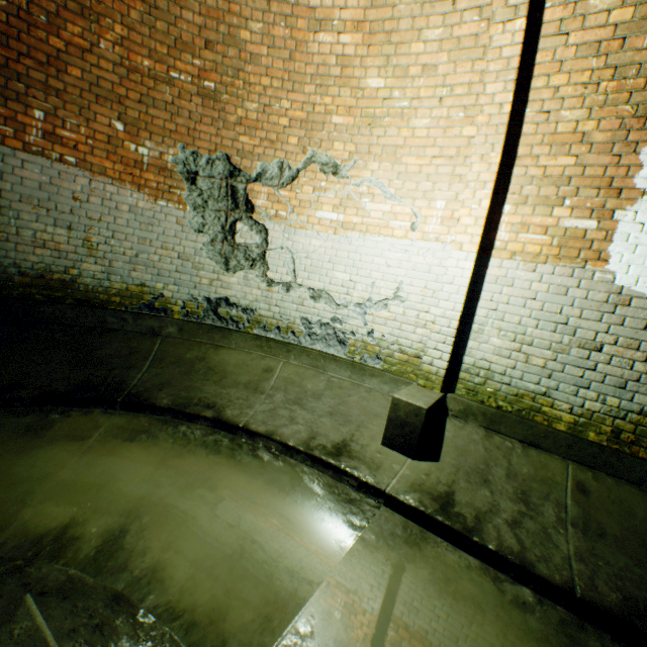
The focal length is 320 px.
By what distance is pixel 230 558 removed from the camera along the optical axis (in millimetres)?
1863

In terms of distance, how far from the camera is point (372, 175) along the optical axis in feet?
13.1

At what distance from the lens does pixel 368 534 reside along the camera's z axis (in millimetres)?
2271

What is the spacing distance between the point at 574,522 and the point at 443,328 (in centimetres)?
195

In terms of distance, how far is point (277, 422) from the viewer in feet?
11.0

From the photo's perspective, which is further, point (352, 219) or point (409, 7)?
point (352, 219)

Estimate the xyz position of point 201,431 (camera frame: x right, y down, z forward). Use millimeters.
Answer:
(-1185, 1047, 3146)

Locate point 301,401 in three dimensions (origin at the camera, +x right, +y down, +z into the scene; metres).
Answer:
(-0.26, 0.92, 3.81)

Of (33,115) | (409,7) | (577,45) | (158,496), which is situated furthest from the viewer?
(33,115)

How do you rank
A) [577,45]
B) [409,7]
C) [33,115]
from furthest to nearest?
[33,115]
[409,7]
[577,45]

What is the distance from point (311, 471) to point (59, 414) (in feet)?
7.65

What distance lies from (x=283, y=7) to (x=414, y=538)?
5062mm

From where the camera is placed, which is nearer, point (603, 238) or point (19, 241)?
point (603, 238)

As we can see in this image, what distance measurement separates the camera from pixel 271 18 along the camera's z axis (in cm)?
346

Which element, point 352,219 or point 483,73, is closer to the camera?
point 483,73

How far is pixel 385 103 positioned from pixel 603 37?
1.88m

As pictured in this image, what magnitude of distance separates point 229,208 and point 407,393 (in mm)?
3337

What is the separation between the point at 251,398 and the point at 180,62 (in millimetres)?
3997

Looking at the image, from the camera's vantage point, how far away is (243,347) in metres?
4.59

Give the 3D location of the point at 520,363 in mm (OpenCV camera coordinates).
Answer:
(2053, 417, 3377)

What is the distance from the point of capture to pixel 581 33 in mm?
2672

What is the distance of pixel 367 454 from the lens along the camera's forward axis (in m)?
3.08

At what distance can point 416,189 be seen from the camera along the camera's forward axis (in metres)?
3.83
